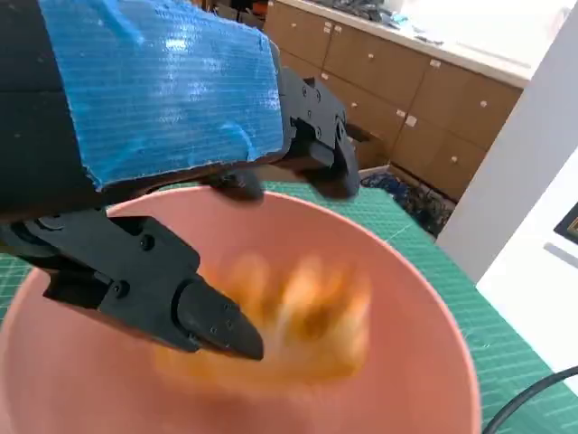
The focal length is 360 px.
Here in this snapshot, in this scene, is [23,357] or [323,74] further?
[323,74]

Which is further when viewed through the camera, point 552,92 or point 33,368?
point 552,92

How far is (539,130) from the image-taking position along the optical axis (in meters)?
0.707

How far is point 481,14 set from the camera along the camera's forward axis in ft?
5.568

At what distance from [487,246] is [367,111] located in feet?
3.923

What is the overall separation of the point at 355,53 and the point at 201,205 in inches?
73.82

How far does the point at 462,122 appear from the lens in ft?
4.860

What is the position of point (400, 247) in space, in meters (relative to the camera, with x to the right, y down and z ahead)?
(0.128, 0.032, 0.402)

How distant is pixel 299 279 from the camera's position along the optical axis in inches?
9.73

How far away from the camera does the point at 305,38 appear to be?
2.074 m

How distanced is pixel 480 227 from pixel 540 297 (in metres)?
0.241

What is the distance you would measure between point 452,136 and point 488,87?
228 millimetres

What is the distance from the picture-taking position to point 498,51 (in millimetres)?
1687

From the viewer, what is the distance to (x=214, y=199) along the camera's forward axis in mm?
226

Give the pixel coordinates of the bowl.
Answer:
(424, 298)

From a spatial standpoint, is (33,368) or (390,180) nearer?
(33,368)

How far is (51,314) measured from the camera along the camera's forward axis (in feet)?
0.454

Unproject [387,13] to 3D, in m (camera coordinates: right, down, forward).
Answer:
(0.559, -1.151, 1.962)
